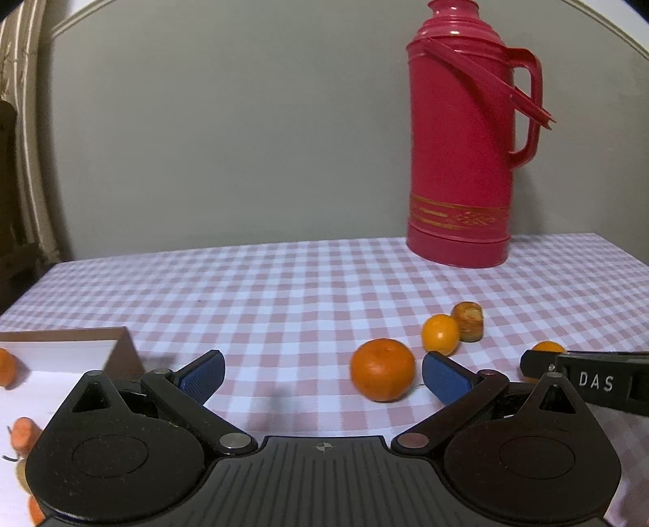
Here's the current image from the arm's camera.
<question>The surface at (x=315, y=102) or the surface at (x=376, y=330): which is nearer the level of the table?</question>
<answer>the surface at (x=376, y=330)</answer>
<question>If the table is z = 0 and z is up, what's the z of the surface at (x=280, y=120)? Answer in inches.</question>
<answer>7.3 inches</answer>
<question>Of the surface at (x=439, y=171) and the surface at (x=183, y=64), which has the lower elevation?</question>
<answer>the surface at (x=439, y=171)</answer>
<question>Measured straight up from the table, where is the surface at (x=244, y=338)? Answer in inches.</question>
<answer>0.0 inches</answer>
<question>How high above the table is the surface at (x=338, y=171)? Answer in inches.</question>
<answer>3.9 inches</answer>
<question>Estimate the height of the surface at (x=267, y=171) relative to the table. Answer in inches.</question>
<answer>4.2 inches</answer>
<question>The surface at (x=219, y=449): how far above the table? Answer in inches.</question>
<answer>3.8 inches</answer>
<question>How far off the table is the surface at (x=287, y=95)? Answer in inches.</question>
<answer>8.8 inches</answer>
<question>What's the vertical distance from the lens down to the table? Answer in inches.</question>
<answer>6.1 inches</answer>
